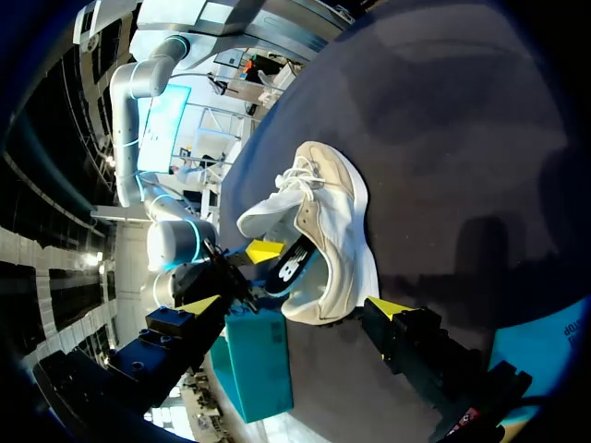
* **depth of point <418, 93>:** 0.183 meters
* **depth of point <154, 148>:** 1.540 meters
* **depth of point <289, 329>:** 0.403 meters
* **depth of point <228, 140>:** 3.530 meters
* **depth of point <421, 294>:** 0.184 meters
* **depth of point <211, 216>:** 1.525 meters
